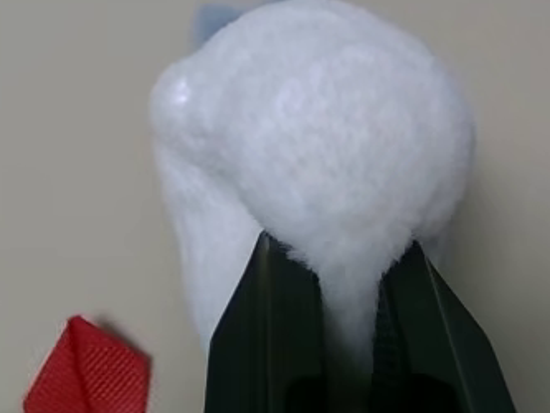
Estimate depth: the surface at [337, 250].
Answer: 4.4 inches
I'd like the distance from the camera to the surface at [499, 329].
Answer: 6.9 inches
What is the direct line distance between the surface at [499, 329] and the surface at [337, 250]?
Answer: 3.4 inches
